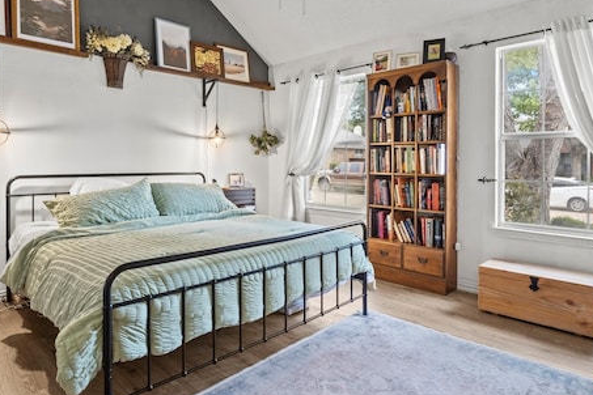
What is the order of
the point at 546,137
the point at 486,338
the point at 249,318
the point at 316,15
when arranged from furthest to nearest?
the point at 316,15 > the point at 546,137 > the point at 486,338 > the point at 249,318

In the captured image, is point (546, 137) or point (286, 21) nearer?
point (546, 137)

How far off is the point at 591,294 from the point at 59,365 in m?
3.24

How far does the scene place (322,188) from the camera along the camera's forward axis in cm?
517

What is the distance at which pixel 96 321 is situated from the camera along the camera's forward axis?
1695 mm

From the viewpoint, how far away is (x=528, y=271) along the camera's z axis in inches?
130

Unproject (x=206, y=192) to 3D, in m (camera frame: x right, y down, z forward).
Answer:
(-0.88, -0.05, 3.82)

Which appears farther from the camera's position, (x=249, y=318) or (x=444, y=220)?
(x=444, y=220)

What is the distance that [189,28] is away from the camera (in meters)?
4.44

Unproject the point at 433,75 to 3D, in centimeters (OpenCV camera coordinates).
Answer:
(129, -118, 390)

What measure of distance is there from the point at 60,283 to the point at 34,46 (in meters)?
2.39

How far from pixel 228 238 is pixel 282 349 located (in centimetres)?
78

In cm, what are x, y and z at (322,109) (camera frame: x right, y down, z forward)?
(30, -107, 480)

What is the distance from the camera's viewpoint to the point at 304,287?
2617 mm

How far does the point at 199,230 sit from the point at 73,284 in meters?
1.09

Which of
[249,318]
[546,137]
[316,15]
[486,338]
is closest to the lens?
[249,318]

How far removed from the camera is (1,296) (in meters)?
3.25

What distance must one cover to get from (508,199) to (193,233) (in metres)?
2.76

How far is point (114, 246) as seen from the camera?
7.83ft

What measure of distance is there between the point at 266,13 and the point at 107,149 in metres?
2.41

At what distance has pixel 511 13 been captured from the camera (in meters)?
3.53

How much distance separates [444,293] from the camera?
383 centimetres

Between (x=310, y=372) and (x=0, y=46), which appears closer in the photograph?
(x=310, y=372)
